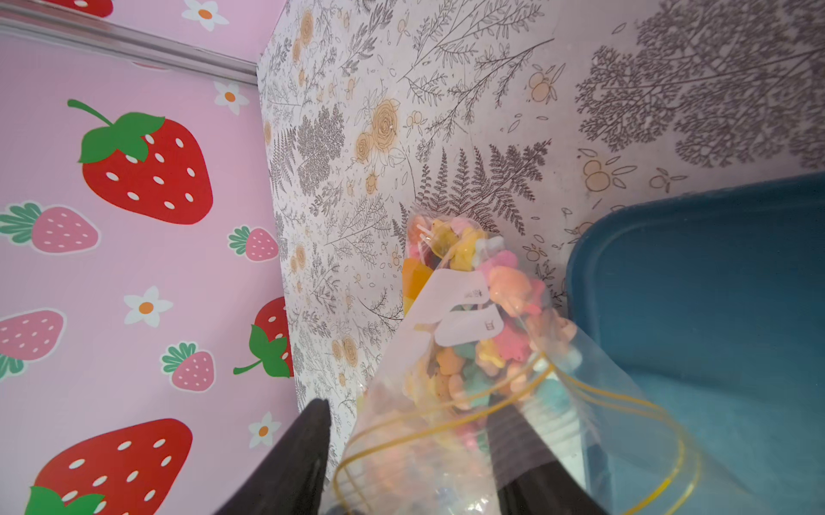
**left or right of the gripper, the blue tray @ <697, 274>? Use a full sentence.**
With respect to the fingers, the blue tray @ <697, 274> is located on the right.

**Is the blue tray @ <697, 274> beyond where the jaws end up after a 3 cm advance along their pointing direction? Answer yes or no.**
yes

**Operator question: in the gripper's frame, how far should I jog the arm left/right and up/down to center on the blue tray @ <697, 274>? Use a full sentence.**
The sideways and vertical offset from the gripper's axis to the blue tray @ <697, 274> is 12.5 cm right and 2.4 cm up.

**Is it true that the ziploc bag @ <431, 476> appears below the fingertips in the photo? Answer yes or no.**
Yes.

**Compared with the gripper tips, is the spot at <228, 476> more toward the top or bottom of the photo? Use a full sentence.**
The spot at <228, 476> is nearer the bottom of the photo than the gripper tips.

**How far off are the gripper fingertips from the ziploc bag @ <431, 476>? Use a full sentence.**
Right now, the ziploc bag @ <431, 476> is 2.7 cm from the gripper tips.

